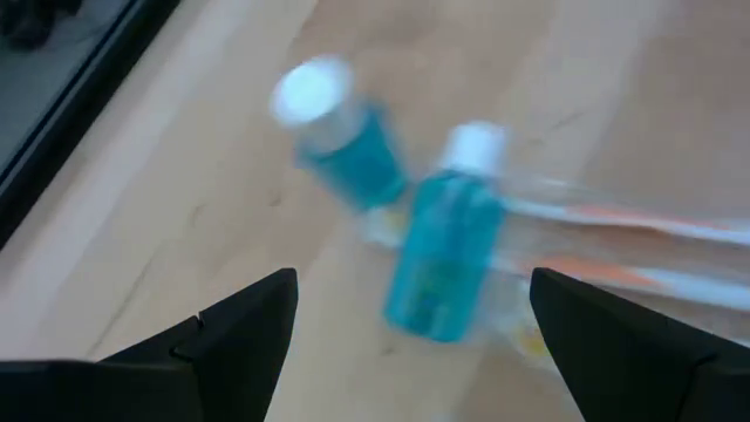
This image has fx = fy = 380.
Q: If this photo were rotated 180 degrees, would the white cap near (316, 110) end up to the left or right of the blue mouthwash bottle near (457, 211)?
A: Right.
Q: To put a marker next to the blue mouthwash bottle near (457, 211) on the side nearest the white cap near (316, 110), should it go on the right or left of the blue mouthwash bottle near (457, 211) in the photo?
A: Left.
